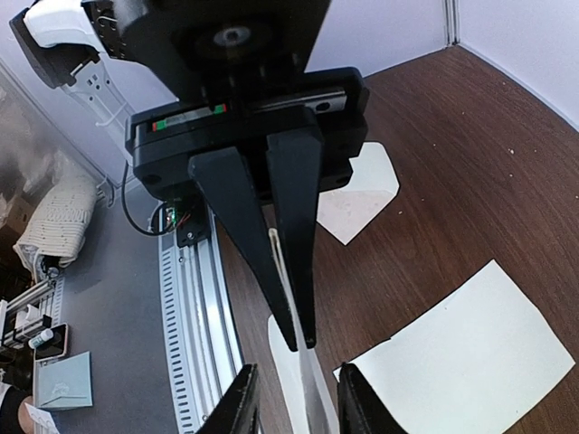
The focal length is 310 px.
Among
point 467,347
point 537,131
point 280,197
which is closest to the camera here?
point 280,197

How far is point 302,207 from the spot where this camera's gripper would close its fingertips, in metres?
0.059

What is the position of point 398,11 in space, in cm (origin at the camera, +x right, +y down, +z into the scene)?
(25.2, -49.0, 59.7)

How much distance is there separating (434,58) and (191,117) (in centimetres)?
73.3

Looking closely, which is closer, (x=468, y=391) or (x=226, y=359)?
(x=468, y=391)

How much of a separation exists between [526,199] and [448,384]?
0.966 feet

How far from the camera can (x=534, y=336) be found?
276mm

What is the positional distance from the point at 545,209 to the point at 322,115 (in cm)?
43.4

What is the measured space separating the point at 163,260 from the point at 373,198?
15.25 inches

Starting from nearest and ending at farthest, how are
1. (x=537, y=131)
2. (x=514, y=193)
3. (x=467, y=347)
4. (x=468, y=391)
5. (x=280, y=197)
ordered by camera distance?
(x=280, y=197) < (x=468, y=391) < (x=467, y=347) < (x=514, y=193) < (x=537, y=131)

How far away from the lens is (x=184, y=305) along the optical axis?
464 millimetres

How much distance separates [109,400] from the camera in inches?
15.72

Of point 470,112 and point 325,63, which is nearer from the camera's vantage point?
point 470,112

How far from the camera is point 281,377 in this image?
35.8 cm

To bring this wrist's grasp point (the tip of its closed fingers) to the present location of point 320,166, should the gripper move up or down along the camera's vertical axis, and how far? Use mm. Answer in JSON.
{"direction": "up", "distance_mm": 71}

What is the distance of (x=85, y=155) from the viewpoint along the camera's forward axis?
24.98 inches

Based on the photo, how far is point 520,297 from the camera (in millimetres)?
310

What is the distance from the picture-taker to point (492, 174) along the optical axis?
417 millimetres

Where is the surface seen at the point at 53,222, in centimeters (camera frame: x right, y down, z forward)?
(-60.1, 2.0, 60.7)

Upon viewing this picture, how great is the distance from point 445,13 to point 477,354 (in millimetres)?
784

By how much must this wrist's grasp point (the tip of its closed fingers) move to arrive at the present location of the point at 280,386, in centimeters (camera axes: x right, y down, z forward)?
(-1.9, 16.6, 26.1)

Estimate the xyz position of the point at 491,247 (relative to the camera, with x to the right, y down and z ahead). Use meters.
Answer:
(0.272, 0.044, 0.360)

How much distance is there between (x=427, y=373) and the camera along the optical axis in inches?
12.00

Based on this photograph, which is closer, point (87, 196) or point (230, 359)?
point (230, 359)

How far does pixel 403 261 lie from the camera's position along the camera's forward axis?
39.5 centimetres

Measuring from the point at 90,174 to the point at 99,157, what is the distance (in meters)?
0.063

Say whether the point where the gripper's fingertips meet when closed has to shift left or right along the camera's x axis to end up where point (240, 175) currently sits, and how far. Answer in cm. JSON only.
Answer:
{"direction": "left", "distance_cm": 2.0}
